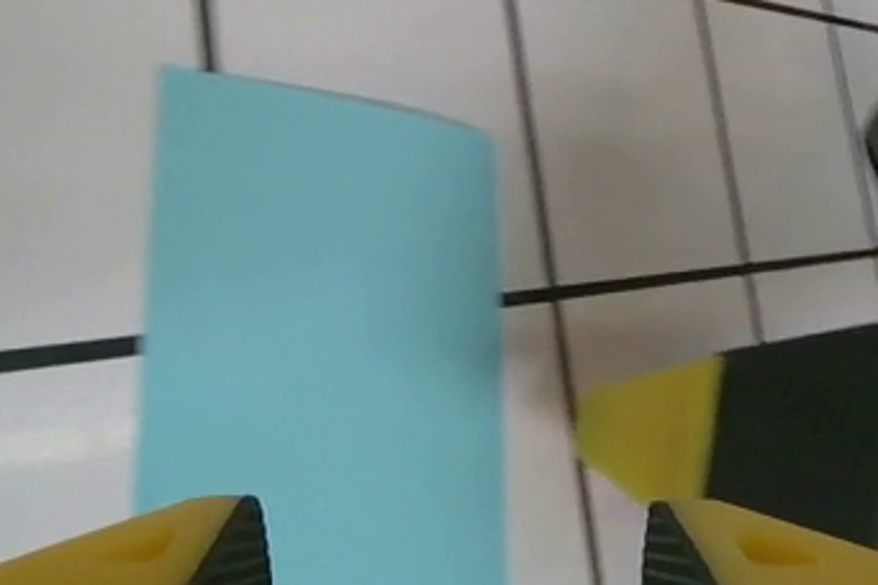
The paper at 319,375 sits 13.4 centimetres from the gripper's fingertips.
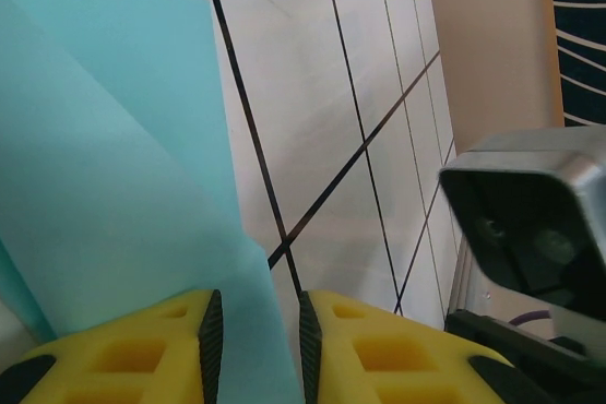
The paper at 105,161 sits 4.6 centimetres from the gripper's fingertips.
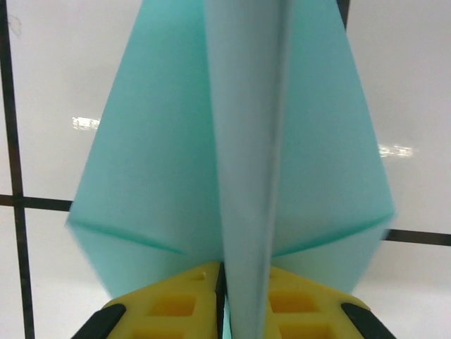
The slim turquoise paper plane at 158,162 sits 4.4 centimetres from the gripper's fingertips.
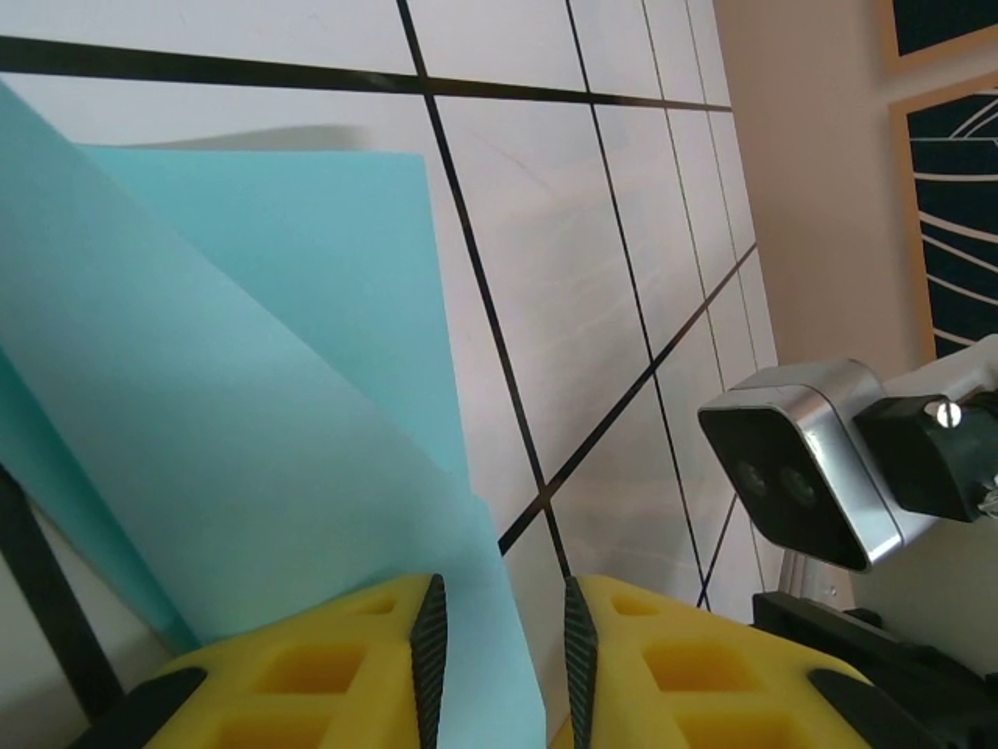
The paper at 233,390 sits 5.0 centimetres from the gripper's fingertips.
